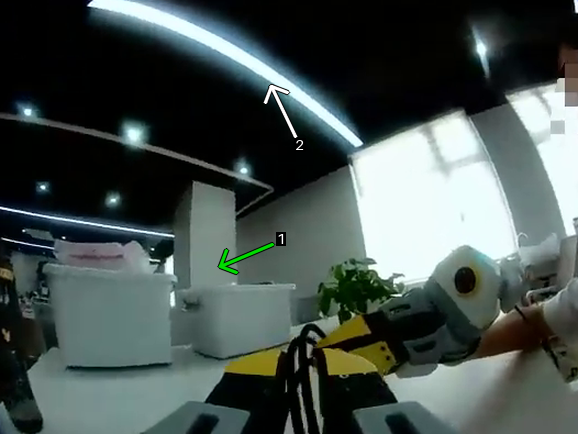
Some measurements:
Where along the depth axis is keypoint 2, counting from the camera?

roughly 7.2 feet

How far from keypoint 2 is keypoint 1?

roughly 7.6 feet

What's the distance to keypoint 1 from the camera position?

roughly 9.7 feet

